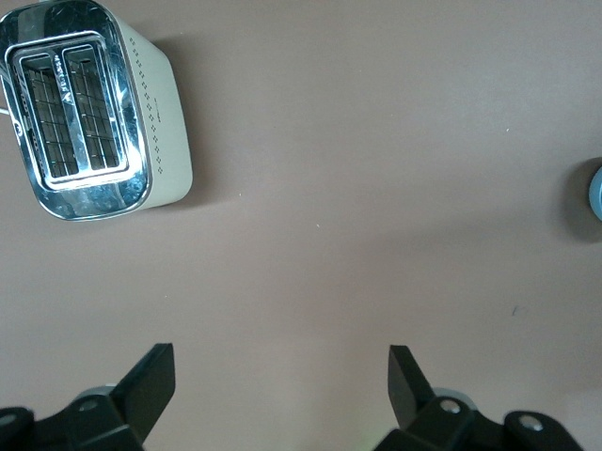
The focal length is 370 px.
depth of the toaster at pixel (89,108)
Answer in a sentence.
It's 44.4 cm away.

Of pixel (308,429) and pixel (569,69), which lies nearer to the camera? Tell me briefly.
Pixel (569,69), it seems.

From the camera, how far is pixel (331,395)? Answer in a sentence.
That's 66.5 cm.

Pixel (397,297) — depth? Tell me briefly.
Roughly 63.1 cm.

